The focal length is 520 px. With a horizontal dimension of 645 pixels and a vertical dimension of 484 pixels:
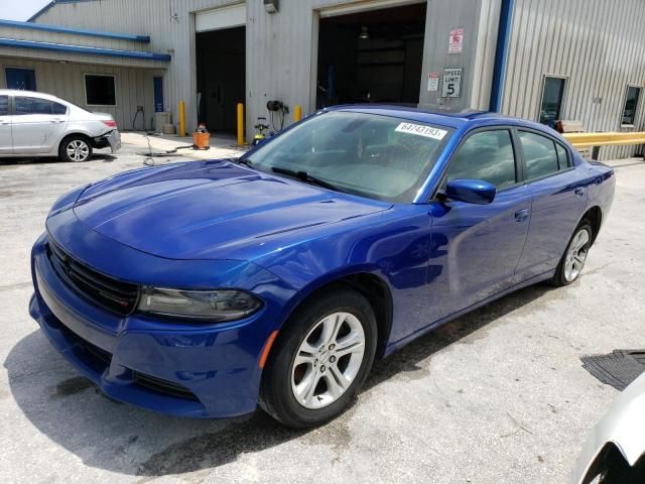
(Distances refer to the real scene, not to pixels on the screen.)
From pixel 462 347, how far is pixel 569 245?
69.8 inches

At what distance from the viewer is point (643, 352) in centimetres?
376

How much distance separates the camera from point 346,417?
9.00 feet

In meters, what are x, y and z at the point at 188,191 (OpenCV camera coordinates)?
(-0.76, -0.29, 2.95)

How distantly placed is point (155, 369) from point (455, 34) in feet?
34.7

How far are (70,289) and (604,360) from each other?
342cm

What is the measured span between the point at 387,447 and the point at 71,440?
1498 mm

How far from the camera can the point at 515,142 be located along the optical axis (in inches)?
153

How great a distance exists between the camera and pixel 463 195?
2.96 m

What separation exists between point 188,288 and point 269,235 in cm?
44

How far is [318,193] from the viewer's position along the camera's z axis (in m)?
2.97

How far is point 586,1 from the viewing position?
12836 millimetres

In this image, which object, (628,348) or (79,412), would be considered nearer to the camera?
(79,412)

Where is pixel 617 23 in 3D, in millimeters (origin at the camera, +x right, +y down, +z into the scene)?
(8082, -5982, 14250)

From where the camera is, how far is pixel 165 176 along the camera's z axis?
333 centimetres

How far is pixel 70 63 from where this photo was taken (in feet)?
64.1

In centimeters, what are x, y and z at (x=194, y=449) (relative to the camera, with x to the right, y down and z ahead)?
(-60, 97, 243)

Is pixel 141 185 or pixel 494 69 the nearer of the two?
pixel 141 185

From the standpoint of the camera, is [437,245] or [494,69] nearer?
[437,245]

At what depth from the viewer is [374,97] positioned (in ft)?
80.1

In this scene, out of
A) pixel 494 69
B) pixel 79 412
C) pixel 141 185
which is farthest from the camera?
pixel 494 69

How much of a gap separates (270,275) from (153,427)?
1.06 m

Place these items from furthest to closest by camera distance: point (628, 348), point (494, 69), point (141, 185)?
point (494, 69) > point (628, 348) > point (141, 185)
